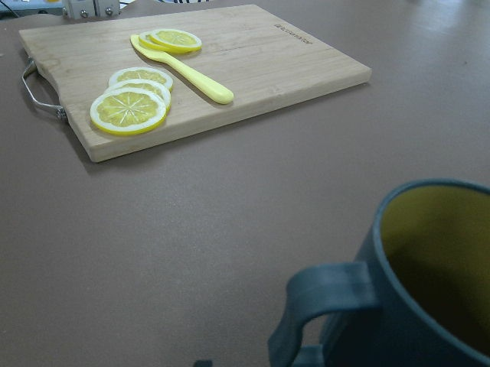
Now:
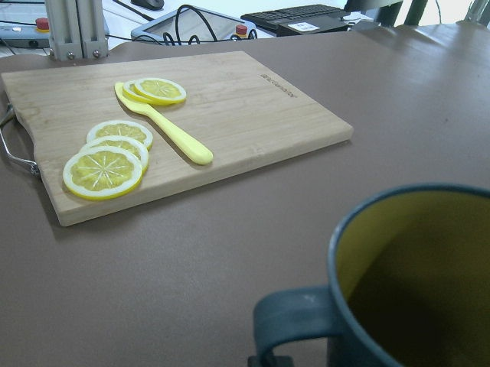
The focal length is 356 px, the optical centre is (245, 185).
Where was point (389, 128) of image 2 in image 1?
[407, 72]
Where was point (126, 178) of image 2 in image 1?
[151, 115]
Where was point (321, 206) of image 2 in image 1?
[344, 141]
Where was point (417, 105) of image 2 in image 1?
[435, 51]
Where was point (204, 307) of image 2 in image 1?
[236, 229]
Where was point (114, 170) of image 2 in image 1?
[139, 108]
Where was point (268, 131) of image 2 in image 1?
[286, 74]
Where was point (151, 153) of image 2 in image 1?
[172, 95]
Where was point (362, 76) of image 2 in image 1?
[377, 25]
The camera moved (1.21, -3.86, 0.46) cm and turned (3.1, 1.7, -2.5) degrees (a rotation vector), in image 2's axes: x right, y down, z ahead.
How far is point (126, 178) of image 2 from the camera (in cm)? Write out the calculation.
In image 1: (151, 115)
Lens distortion: small
Without the rotation = (151, 115) rotated by (-3.1, -1.7, 2.5) degrees = (143, 130)
Shift in y = 130 - 178 = -48 px
Pixels from centre = 130 - 185 = -55 px
Depth = (focal length × move down - pixels from centre × move ahead) / shift = (356 × (-3.86) - (-55) × 0.46) / (-48) = (-1374.16 - (-25.3)) / (-48) = -1348.86 / (-48) = 28.1 cm
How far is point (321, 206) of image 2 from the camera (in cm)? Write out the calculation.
In image 1: (344, 141)
Lens distortion: small
Without the rotation = (344, 141) rotated by (-3.1, -1.7, 2.5) degrees = (334, 165)
Shift in y = 165 - 206 = -41 px
Pixels from centre = 165 - 185 = -20 px
Depth = (focal length × move down - pixels from centre × move ahead) / shift = (356 × (-3.86) - (-20) × 0.46) / (-41) = (-1374.16 - (-9.2)) / (-41) = -1364.96 / (-41) = 33.3 cm
